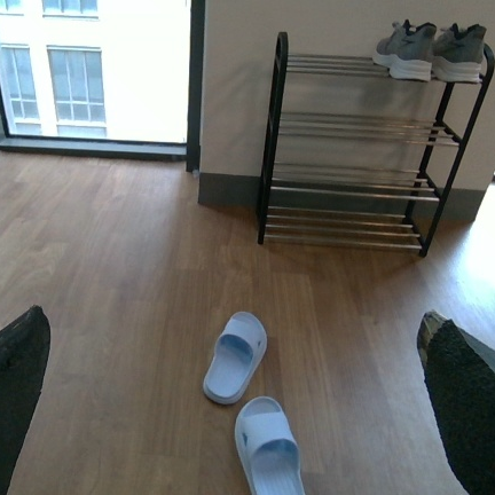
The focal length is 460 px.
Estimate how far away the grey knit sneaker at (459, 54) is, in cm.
92.9
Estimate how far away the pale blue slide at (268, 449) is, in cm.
67.4
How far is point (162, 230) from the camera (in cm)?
124.1
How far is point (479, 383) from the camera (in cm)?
8.0
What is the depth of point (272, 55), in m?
1.11
